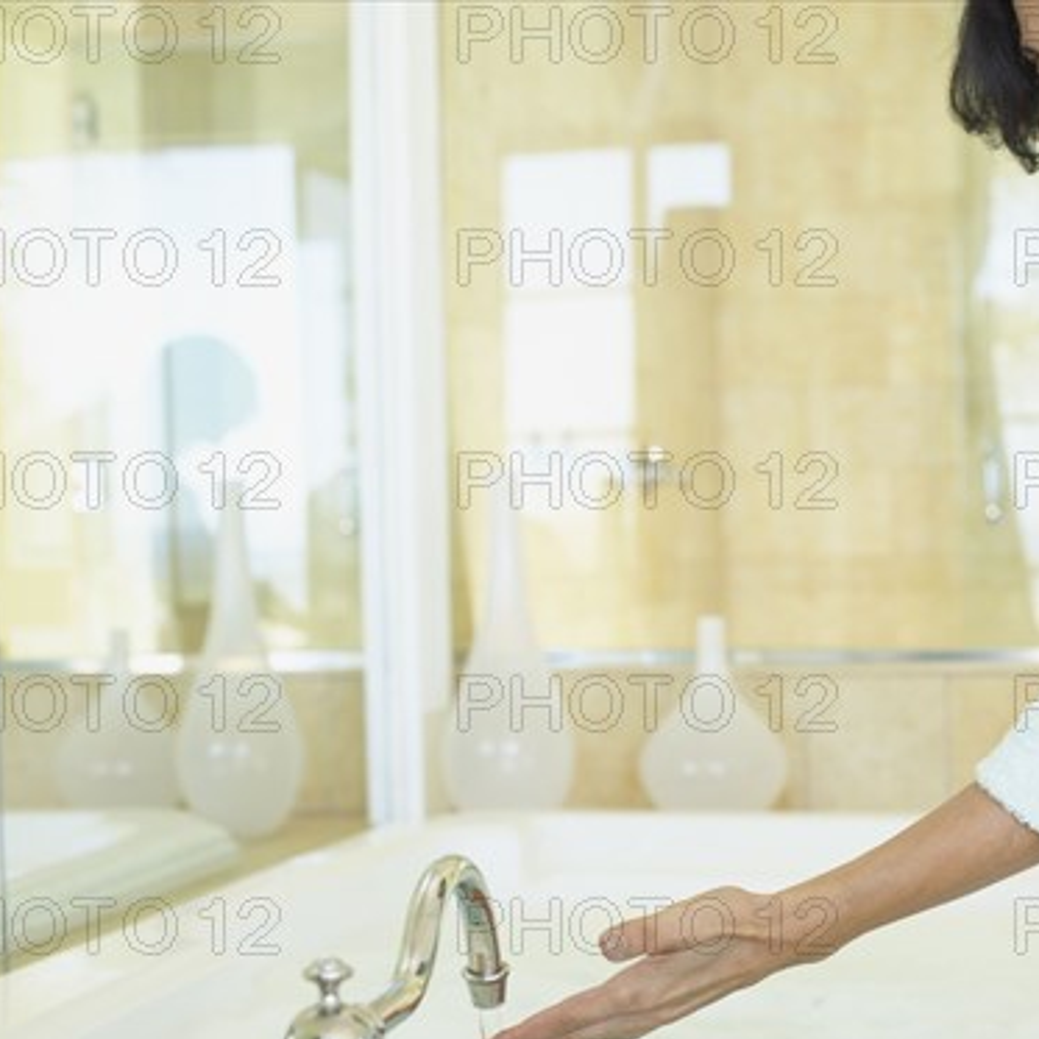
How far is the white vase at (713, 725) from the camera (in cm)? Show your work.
Edge pixels: (713, 615), (713, 811)
Actual span ≈ 30.1 cm
Span in the image = 811 - 615 = 196 px
Focal length ≈ 2040 px
Distance = focal length × actual span / span in the image = 2040 × 30.1 / 196 = 313.3 cm
